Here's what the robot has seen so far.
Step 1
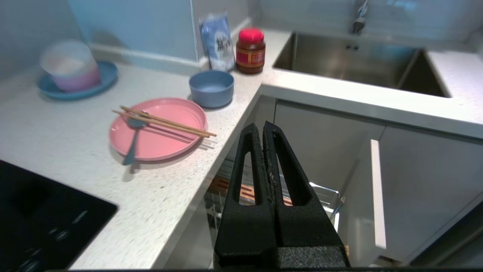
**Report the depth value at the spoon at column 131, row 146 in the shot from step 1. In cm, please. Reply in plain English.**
Measured from the camera, the spoon at column 131, row 146 in the shot from step 1 is 50.2cm away.

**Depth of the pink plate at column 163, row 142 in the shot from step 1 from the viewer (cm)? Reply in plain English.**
Looking through the camera, the pink plate at column 163, row 142 in the shot from step 1 is about 51.7cm away.

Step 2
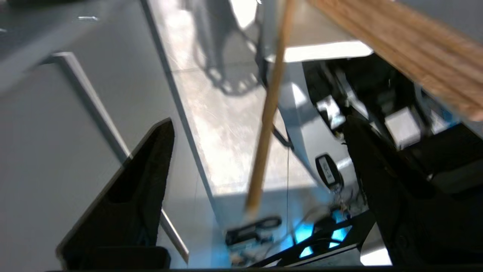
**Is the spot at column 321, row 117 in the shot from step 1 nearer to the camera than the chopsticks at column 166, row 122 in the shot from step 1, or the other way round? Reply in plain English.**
Out of the chopsticks at column 166, row 122 in the shot from step 1 and the spot at column 321, row 117 in the shot from step 1, closest to the camera is the chopsticks at column 166, row 122 in the shot from step 1.

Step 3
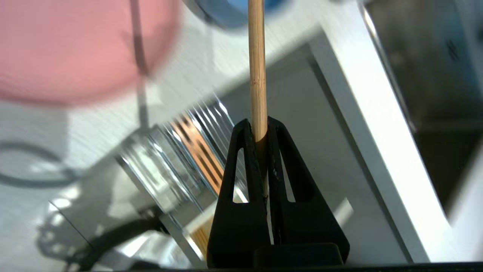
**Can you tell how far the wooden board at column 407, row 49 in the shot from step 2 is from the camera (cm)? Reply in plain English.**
As far as I can tell, the wooden board at column 407, row 49 in the shot from step 2 is 12.8cm from the camera.

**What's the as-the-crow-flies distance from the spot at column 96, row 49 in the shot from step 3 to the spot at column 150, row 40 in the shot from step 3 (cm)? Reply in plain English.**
A string stretched from the spot at column 96, row 49 in the shot from step 3 to the spot at column 150, row 40 in the shot from step 3 would measure 5.0cm.

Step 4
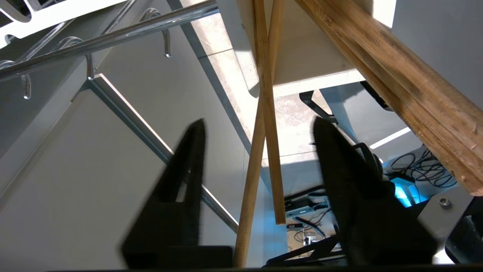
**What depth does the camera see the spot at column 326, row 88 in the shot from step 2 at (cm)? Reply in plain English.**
The camera sees the spot at column 326, row 88 in the shot from step 2 at a depth of 59.9cm.

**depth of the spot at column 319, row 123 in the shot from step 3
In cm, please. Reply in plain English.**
The z-distance from the camera to the spot at column 319, row 123 in the shot from step 3 is 50.0cm.

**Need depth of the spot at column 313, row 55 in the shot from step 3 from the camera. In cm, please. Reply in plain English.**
The camera sees the spot at column 313, row 55 in the shot from step 3 at a depth of 39.0cm.

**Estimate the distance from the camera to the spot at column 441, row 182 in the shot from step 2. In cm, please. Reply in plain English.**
Looking through the camera, the spot at column 441, row 182 in the shot from step 2 is about 27.5cm away.

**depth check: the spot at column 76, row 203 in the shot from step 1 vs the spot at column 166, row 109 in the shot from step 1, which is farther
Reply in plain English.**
Depth comparison of the spot at column 76, row 203 in the shot from step 1 and the spot at column 166, row 109 in the shot from step 1: the farther is the spot at column 166, row 109 in the shot from step 1.

